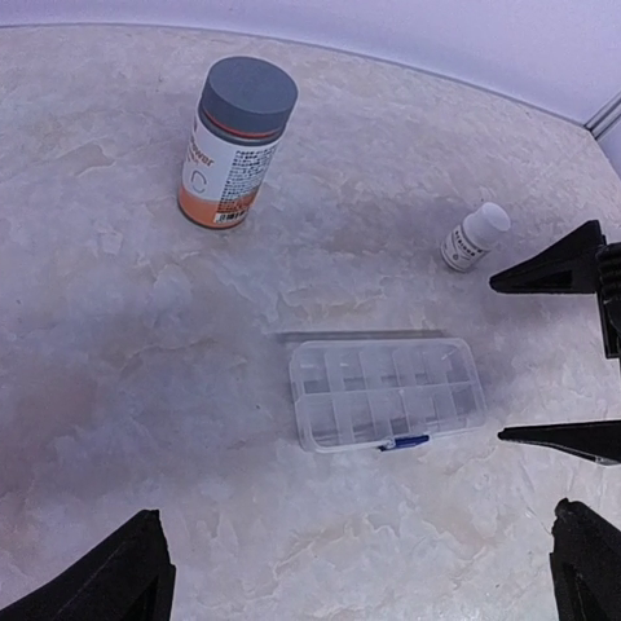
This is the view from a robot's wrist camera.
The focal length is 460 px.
From the camera's view, which way would the bottle at (466, 245) have to be slid to move it toward the gripper, left or right? left
Does nudging the bottle at (466, 245) on its right side, as the camera sees it, move it closer or farther, relative to the lid at (247, 96)? closer
